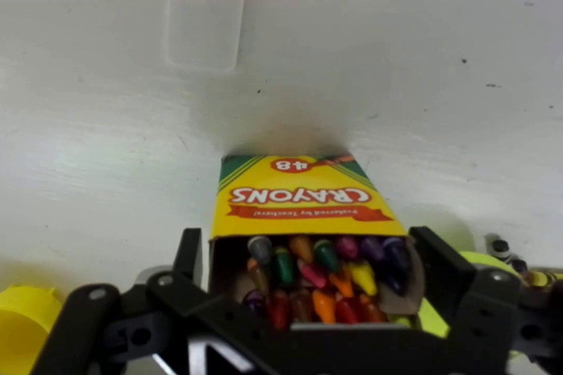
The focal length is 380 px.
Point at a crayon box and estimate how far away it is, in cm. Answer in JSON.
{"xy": [297, 201], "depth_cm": 16.3}
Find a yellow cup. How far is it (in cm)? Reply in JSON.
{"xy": [8, 326], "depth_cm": 24.1}
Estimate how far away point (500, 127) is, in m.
0.198
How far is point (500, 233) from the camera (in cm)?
22.6
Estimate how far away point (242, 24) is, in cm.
18.2
